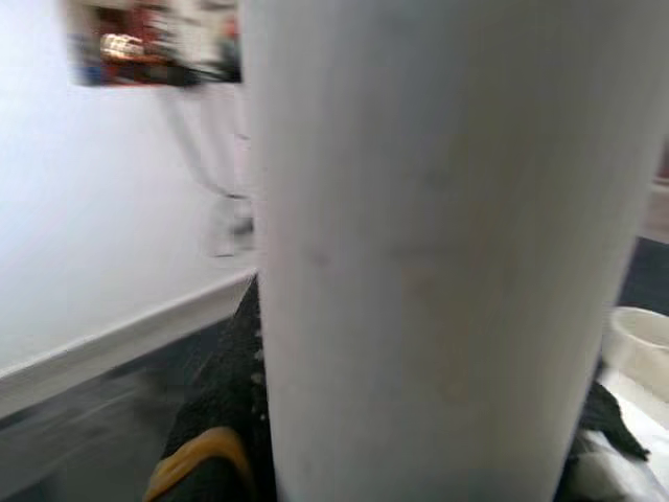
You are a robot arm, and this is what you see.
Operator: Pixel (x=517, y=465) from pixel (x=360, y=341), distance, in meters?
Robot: 0.030 m
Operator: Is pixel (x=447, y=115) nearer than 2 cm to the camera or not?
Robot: No
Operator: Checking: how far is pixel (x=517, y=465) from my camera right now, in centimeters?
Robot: 5.9 cm
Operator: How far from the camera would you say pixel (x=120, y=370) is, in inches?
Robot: 13.5 in
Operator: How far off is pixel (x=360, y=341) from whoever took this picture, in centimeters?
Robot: 5.2 cm
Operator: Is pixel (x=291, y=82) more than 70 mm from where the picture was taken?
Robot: No
